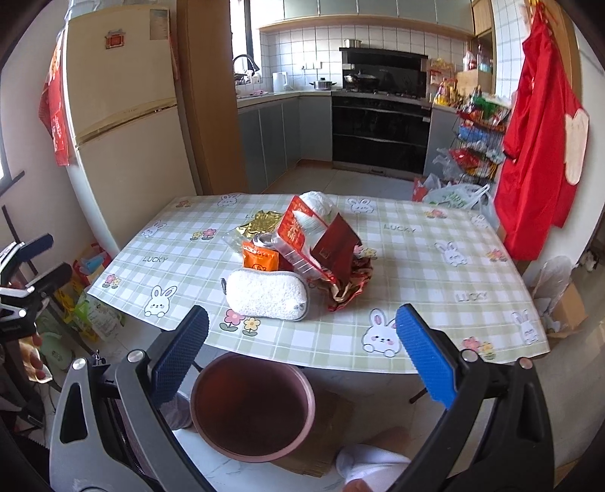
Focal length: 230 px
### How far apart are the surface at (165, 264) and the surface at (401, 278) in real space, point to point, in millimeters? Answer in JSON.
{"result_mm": 589}

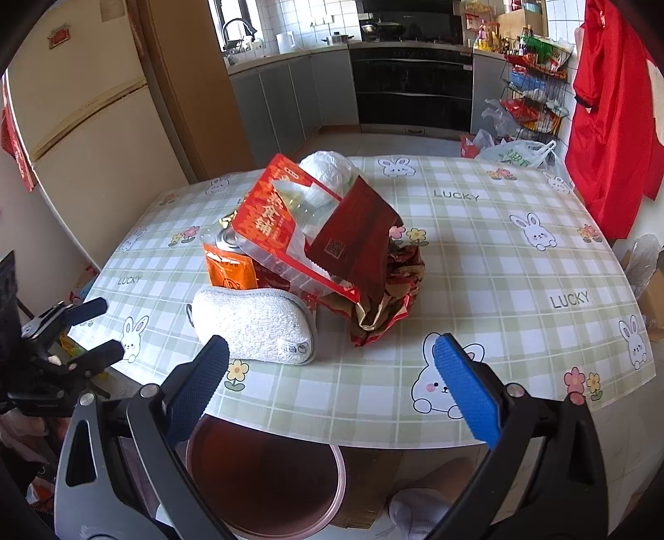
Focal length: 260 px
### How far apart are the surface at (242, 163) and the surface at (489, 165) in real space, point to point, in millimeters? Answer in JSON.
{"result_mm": 964}

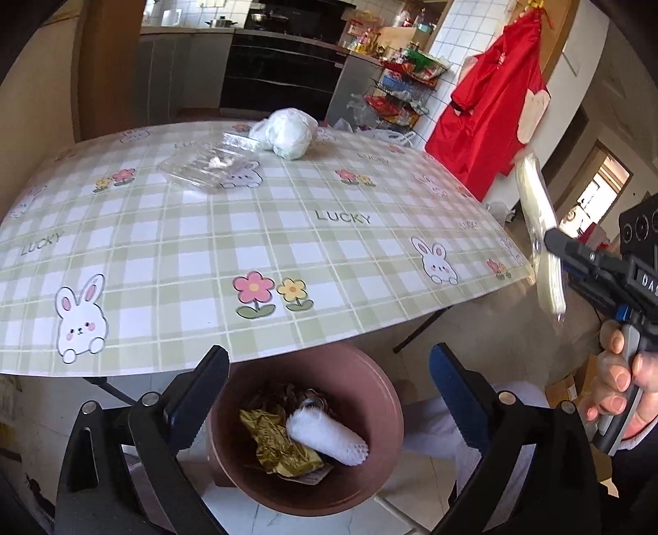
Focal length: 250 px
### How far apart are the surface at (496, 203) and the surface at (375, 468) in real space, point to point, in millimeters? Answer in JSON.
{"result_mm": 1255}

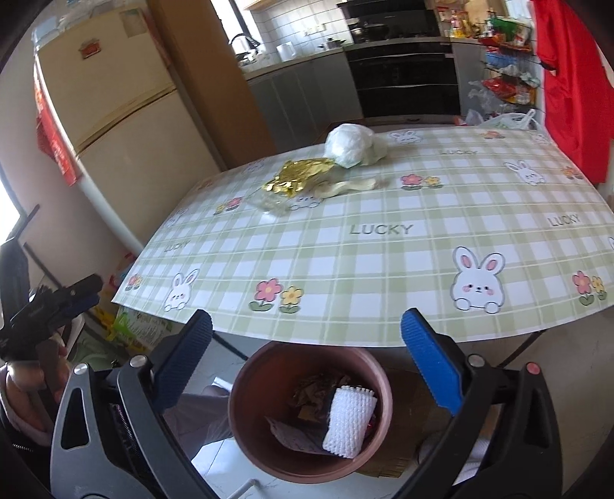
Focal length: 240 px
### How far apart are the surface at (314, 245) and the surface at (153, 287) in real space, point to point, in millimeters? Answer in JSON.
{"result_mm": 371}

